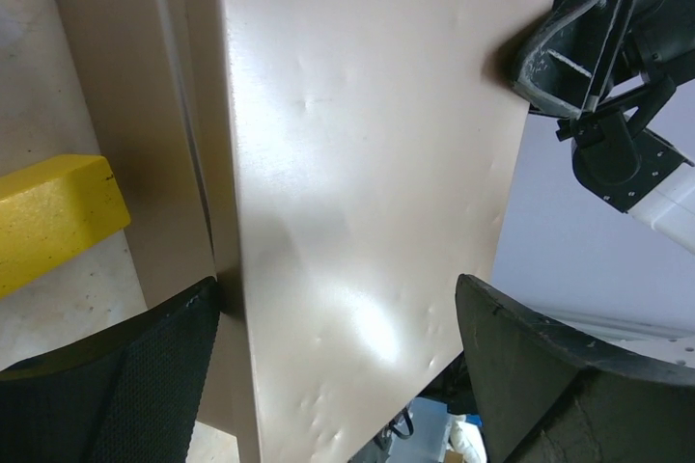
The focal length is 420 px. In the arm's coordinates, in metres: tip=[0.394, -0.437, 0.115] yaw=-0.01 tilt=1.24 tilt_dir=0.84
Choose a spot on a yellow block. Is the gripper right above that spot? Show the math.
Yellow block: pixel (6, 229)
Spot straight below the gripper: (311, 282)
Error right in the image ≈ -0.073 m
Error up in the image ≈ 0.022 m
Image right, in the arm's axes = (cos(yaw), sin(yaw)) = (cos(-0.01), sin(-0.01)) = (1.000, -0.010)
Image up, in the arm's axes = (-sin(yaw), cos(yaw)) = (0.010, 1.000)
Move = error right × image right + error up × image up = -0.073 × (1.000, -0.010) + 0.022 × (0.010, 1.000) = (-0.073, 0.023) m
Target = tip + move = (0.394, -0.437) + (-0.073, 0.023) = (0.321, -0.414) m
Distance to move = √((-0.073)² + 0.023²) = 0.077 m
Lined up (within 0.02 m)? 0.077 ≥ 0.02, so no
